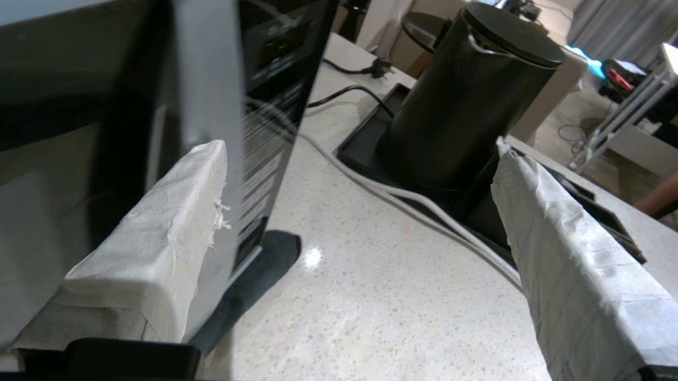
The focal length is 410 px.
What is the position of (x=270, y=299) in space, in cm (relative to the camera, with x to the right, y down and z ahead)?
(-5.9, 9.2, 34.2)

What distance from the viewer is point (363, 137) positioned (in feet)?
1.781

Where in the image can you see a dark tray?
[369, 144]

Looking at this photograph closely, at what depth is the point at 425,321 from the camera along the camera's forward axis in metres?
0.374

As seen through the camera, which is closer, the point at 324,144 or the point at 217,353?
the point at 217,353

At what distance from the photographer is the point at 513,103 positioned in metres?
0.422

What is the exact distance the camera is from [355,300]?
0.366 meters

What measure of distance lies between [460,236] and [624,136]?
2040 mm

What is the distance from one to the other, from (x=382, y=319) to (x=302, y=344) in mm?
78

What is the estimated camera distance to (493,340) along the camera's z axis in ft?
1.276

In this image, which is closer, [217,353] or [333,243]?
[217,353]

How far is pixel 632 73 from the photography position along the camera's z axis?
2.499 metres

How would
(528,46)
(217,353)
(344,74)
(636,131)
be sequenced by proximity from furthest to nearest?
(636,131) → (344,74) → (528,46) → (217,353)

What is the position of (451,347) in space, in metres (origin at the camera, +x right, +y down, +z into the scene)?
(0.100, 0.140, 0.365)

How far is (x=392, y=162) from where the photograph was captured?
0.525m

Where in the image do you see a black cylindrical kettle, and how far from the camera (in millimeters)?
(469, 93), 429 millimeters

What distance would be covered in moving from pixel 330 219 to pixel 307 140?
0.416ft

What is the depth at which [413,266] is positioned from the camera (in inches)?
16.32

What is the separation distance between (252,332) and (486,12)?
395 millimetres
